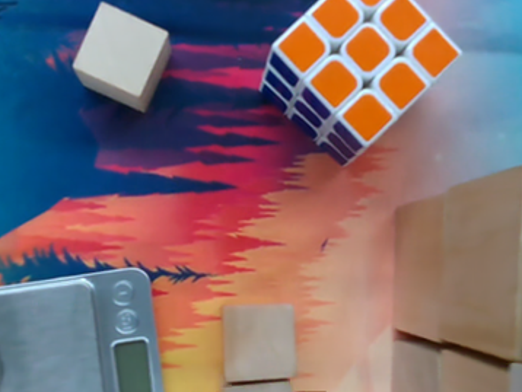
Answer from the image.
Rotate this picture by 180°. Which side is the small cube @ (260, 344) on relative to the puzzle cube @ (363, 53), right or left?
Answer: Right.
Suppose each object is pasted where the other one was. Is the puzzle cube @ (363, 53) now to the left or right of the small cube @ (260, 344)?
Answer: Left.
